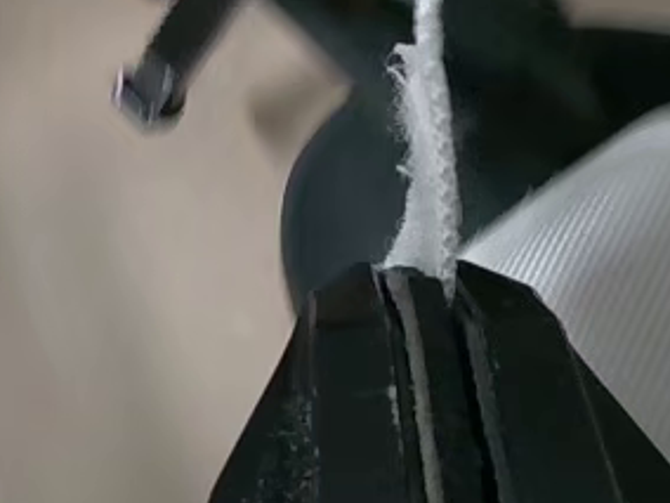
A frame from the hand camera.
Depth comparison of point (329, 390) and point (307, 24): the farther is point (307, 24).
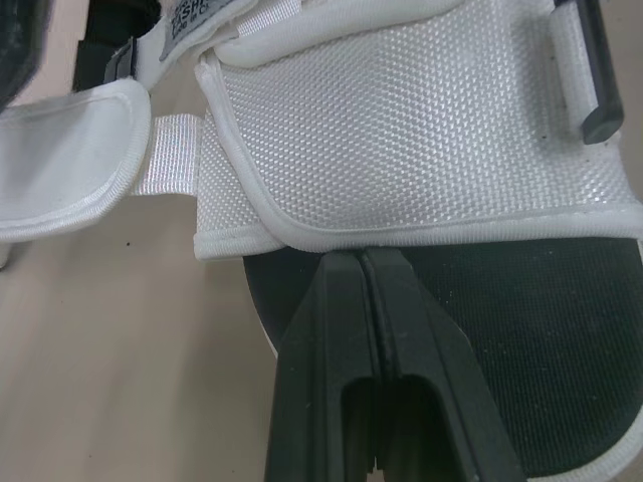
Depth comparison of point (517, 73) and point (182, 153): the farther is point (182, 153).
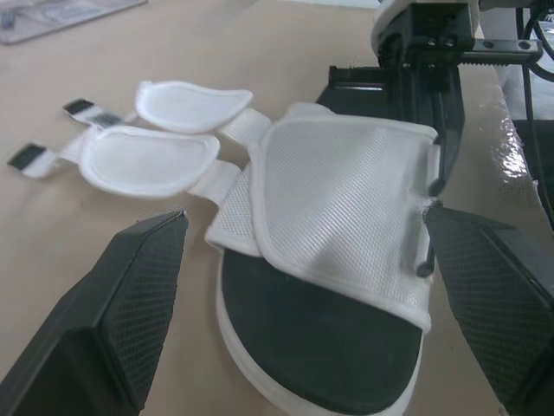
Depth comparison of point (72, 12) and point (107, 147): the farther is point (72, 12).
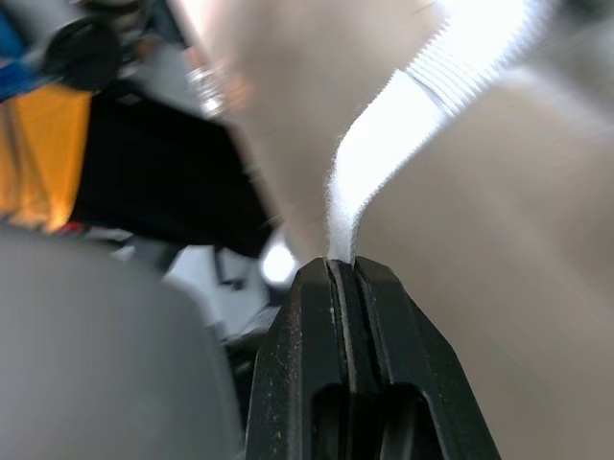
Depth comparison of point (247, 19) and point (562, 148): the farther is point (247, 19).
